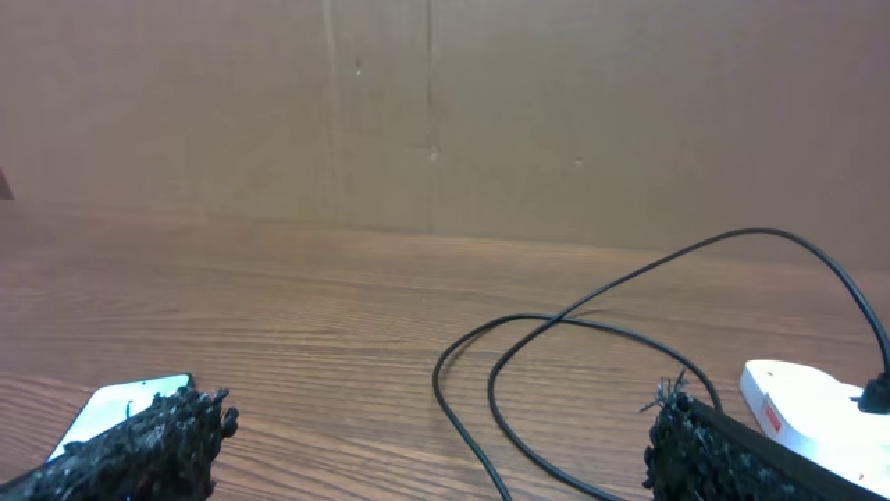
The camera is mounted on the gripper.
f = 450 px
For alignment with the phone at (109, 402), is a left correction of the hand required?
Yes
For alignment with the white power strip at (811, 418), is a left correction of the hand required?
No
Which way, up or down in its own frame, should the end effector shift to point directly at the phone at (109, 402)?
Down
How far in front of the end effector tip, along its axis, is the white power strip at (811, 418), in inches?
5.0 inches
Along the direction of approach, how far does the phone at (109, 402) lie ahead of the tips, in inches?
7.7 inches
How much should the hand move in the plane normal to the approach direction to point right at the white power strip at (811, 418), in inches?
Right 8.5 inches; down 5.0 inches
